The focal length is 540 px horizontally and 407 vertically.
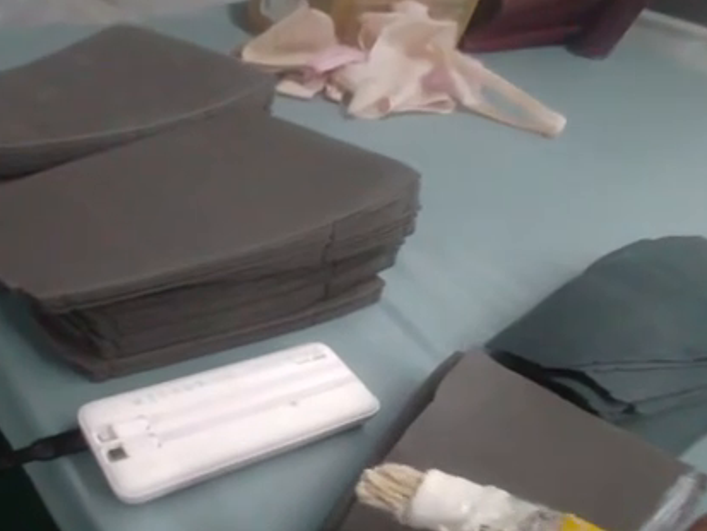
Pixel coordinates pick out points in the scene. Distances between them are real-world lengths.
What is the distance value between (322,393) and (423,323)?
0.128 meters

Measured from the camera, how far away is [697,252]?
45.5 cm

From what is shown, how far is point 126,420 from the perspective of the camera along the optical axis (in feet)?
0.757

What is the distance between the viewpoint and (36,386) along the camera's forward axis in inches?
10.37

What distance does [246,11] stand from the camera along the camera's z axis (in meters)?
0.845

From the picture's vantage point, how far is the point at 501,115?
2.401ft

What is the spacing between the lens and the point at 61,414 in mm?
250

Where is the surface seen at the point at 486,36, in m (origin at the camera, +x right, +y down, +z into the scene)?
(0.183, -0.437, 0.997)

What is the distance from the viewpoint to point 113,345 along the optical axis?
0.263 metres

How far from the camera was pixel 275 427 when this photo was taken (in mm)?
252

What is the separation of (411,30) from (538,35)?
0.414m

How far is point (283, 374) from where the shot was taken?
28.0cm

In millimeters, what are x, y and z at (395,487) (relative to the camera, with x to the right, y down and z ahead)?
(14, 95, 164)

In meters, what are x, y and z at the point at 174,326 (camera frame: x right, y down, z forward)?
(-0.097, 0.044, 0.279)

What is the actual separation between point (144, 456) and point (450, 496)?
0.459 feet
